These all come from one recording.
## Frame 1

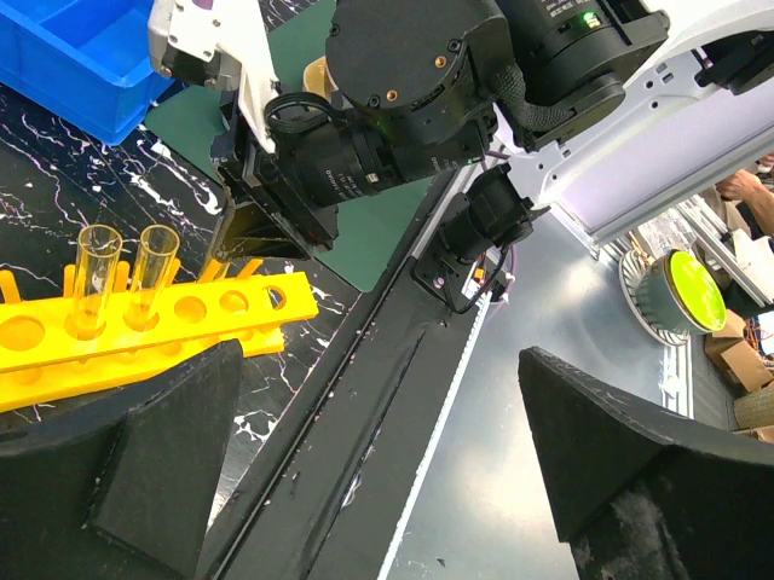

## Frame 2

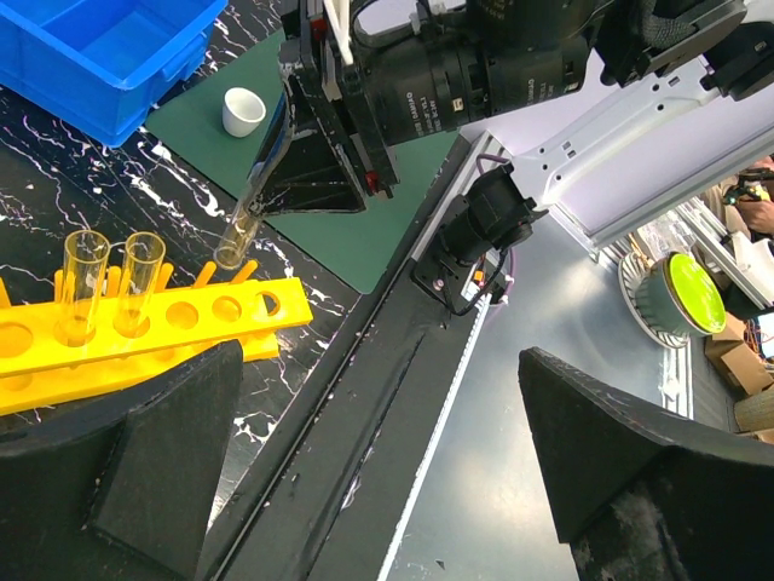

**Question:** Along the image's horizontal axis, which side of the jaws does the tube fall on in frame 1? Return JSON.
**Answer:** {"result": "left"}

